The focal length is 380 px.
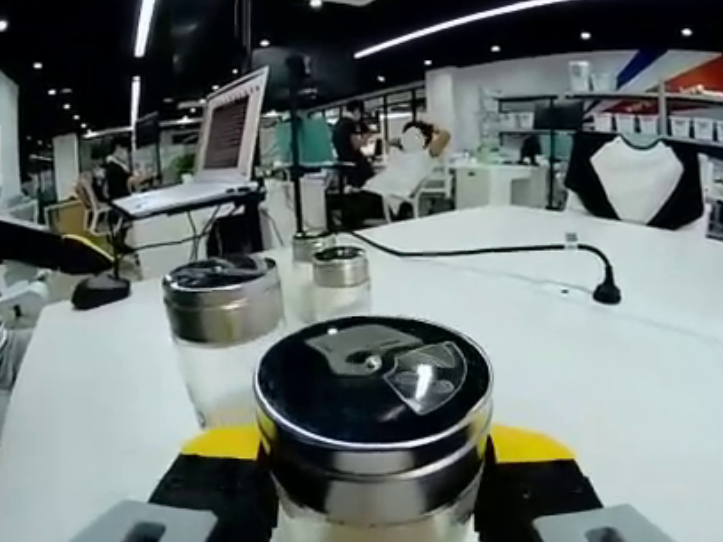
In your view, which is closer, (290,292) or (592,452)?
(592,452)

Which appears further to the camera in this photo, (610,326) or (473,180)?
(473,180)

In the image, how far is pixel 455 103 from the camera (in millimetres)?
5579

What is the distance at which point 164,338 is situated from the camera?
0.354 meters

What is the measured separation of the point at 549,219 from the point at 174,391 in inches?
35.51

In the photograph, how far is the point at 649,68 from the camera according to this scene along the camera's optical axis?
3.266 meters

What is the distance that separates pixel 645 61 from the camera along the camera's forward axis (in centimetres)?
327.4

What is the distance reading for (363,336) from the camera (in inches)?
3.79

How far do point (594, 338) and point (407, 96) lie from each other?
6.156 m

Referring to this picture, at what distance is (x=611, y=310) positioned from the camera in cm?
34.7

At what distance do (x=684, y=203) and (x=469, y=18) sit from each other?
11.871 feet

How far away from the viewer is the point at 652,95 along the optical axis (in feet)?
10.365

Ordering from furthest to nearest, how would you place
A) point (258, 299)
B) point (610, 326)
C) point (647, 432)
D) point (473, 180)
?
1. point (473, 180)
2. point (610, 326)
3. point (647, 432)
4. point (258, 299)

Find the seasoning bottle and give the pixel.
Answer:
(370, 491)

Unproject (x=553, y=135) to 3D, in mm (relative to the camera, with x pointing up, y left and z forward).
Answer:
(1326, -1885, 3172)

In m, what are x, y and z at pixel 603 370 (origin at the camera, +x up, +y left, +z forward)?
(-0.083, -0.194, 0.249)

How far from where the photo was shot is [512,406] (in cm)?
23.1

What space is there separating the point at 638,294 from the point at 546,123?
11.966 ft
